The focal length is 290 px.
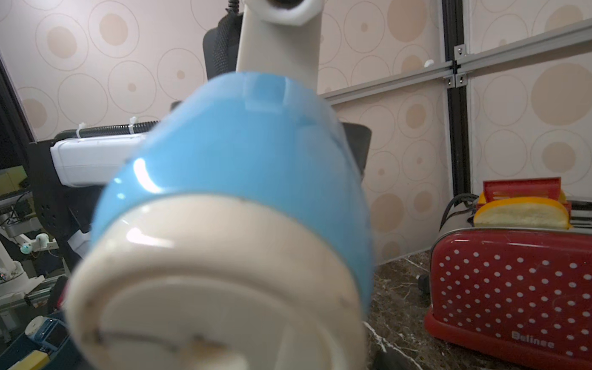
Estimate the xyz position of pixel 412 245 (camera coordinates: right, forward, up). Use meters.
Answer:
(0.334, 0.880, -0.168)

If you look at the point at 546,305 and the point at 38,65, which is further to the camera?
the point at 38,65

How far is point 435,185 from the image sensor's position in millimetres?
863

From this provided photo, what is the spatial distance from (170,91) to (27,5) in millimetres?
311

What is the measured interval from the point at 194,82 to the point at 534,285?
27.16 inches

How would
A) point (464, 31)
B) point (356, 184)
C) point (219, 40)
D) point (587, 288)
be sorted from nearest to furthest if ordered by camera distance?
point (356, 184), point (219, 40), point (587, 288), point (464, 31)

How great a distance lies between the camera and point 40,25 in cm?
55.6

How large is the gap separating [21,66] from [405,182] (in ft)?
3.130

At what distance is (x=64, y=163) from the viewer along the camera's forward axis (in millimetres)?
313

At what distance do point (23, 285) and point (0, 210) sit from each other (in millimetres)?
500

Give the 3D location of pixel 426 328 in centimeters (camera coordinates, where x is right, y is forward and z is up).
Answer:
(22.6, 52.0, -23.6)

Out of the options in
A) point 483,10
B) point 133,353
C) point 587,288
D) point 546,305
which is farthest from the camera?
point 483,10

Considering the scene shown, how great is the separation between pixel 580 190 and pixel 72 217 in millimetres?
872

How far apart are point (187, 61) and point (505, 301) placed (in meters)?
0.712

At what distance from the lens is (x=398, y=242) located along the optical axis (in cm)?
86.6

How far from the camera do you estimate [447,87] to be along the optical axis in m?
0.806

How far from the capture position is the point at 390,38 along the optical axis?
2.488 ft

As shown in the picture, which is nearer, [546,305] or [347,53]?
[546,305]

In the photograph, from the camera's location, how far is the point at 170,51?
629 millimetres

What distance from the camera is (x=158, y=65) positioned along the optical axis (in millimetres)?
627

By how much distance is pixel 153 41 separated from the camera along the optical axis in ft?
2.022

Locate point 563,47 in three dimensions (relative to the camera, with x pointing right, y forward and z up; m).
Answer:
(0.468, 0.591, 0.225)

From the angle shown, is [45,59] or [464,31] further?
[464,31]
